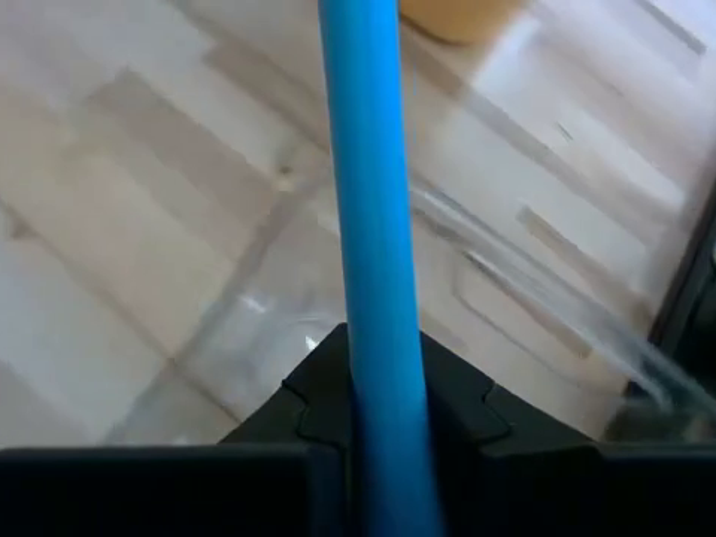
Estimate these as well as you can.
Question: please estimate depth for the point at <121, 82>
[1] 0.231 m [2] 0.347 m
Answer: [1] 0.231 m

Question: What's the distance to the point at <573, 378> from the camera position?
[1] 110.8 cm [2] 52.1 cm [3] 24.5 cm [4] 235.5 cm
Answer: [3] 24.5 cm

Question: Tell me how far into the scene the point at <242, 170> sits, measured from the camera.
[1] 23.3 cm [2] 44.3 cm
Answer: [1] 23.3 cm

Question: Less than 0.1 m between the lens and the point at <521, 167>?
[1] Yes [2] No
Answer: [2] No

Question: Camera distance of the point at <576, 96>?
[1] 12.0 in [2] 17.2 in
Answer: [1] 12.0 in

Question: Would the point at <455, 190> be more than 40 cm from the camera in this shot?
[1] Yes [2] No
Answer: [2] No

